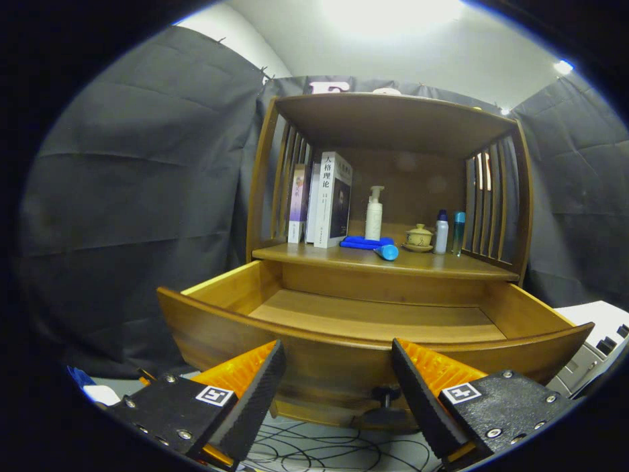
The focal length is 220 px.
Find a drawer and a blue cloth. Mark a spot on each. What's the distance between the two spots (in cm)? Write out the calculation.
Drawer: at (337, 311), depth: about 41.9 cm
Blue cloth: at (354, 242), depth: about 57.3 cm
Gap in the image plane: about 16.7 cm
Depth gap = 57.3 - 41.9 = 15.4 cm
Total distance = sqrt(gap in the image plane^2 + depth gap^2) = sqrt(16.7^2 + 15.4^2) = 22.7 cm
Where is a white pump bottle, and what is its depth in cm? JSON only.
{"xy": [375, 209], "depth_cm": 59.2}
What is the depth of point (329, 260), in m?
0.39
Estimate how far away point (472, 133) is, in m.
0.40
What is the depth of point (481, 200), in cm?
51.3
